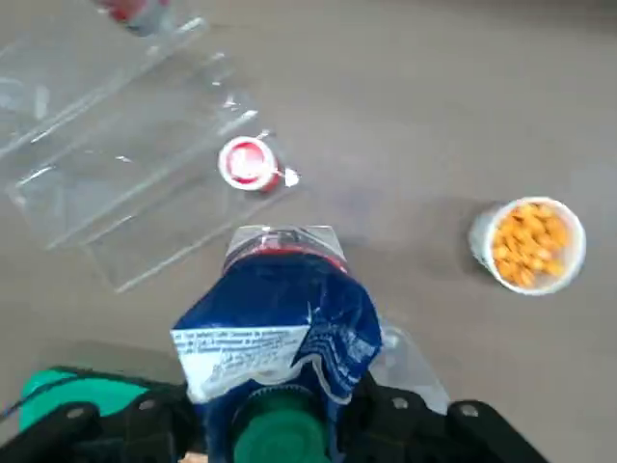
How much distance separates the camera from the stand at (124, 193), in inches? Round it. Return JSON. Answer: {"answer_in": 20}
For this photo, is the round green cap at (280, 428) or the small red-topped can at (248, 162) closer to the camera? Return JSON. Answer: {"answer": "round green cap"}
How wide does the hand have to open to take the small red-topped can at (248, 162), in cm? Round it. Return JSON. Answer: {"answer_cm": 6}
